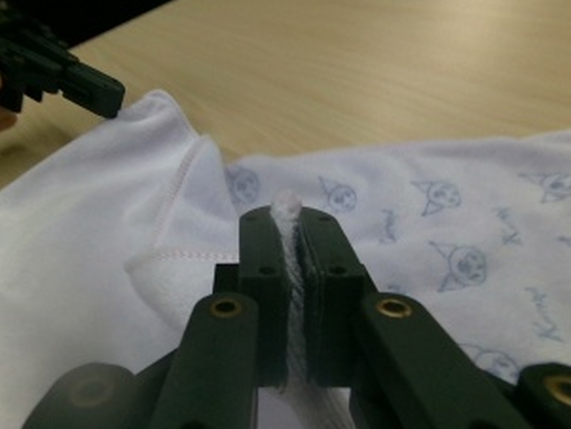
Q1. Estimate the camera's range to the spot at pixel (x=141, y=234).
a) 974mm
b) 245mm
c) 488mm
d) 123mm
A1. b

Q2. Measure the straight-line distance from the spot at pixel (x=145, y=393) to the spot at pixel (x=484, y=90).
a) 325mm
b) 194mm
c) 544mm
A2. a

Q3. Along the viewing direction, how far away is the spot at pixel (x=61, y=420)?
a) 69mm
b) 48mm
c) 34mm
d) 100mm
A3. b

Q4. I'm trying to tell which is farther from the camera, the spot at pixel (x=484, y=90) or the spot at pixel (x=228, y=302).
a) the spot at pixel (x=484, y=90)
b) the spot at pixel (x=228, y=302)
A4. a

Q5. What's the distance from my viewpoint to the spot at pixel (x=539, y=78)?
a) 441mm
b) 623mm
c) 312mm
A5. c

Q6. Depth estimate for the spot at pixel (x=145, y=393), please.
a) 106mm
b) 55mm
c) 15mm
d) 28mm
A6. b

Q7. Tell me the distance from the viewpoint to the spot at pixel (x=304, y=194).
a) 258mm
b) 124mm
A7. a

Q8. distance the spot at pixel (x=141, y=234) and the spot at pixel (x=228, y=302)
a) 42mm
b) 191mm
c) 90mm
A8. b

